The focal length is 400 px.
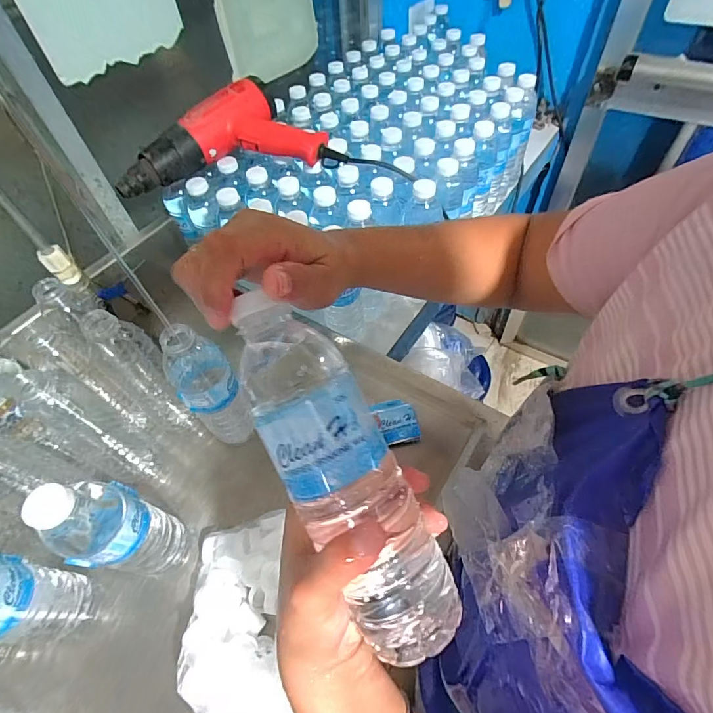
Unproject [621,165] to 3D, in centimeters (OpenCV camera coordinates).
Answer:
(115.9, -83.4, 174.9)

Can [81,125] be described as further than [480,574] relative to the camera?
Yes

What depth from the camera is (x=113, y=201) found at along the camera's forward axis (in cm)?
60.3

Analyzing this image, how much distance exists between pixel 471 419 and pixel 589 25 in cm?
95.6

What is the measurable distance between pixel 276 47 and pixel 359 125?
0.256 metres

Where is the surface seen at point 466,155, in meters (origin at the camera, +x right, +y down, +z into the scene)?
(0.171, -0.312, 0.620)

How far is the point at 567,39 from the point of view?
89.9 centimetres

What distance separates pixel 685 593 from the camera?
156mm

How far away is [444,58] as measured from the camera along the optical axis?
2.649 ft

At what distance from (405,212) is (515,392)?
1.120m

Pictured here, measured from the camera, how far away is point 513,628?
8.14 inches

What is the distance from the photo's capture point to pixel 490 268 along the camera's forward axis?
0.346 meters

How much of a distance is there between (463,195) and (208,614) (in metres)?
0.668

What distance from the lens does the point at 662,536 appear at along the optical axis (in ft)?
0.570

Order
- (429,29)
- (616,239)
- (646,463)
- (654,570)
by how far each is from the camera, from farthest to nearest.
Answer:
(429,29), (616,239), (646,463), (654,570)

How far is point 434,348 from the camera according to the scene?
96.8 cm

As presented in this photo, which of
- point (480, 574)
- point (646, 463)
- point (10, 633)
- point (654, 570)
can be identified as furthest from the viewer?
point (10, 633)

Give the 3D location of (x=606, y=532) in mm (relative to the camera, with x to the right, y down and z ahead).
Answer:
(120, 85, 193)

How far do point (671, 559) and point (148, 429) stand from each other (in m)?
0.528

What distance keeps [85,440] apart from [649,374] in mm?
540

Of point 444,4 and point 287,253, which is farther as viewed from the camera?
point 444,4

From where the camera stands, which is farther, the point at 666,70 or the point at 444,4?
the point at 444,4

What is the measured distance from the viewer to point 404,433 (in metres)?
0.515
